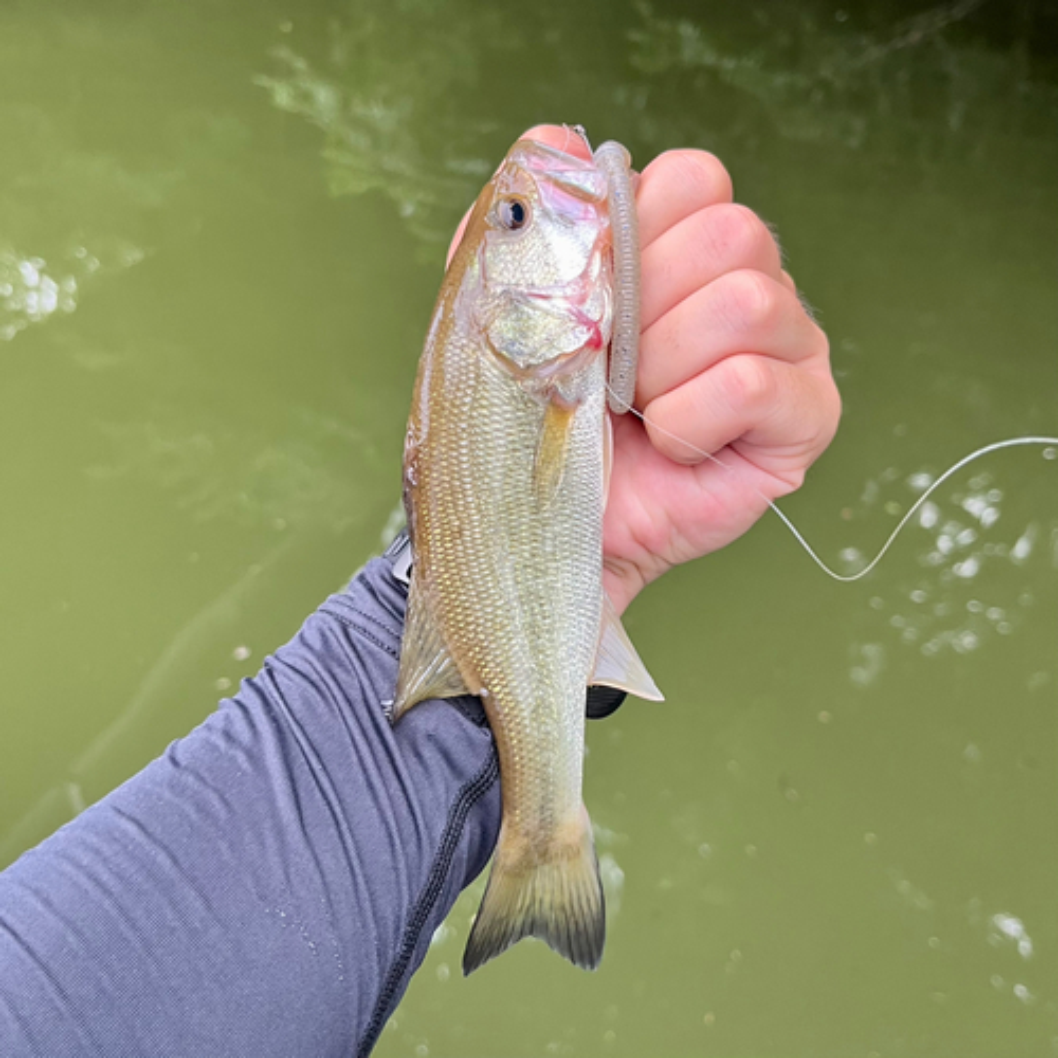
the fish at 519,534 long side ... 212 mm
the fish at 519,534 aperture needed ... 51 mm
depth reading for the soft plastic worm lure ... 240 mm
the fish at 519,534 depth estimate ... 248 mm
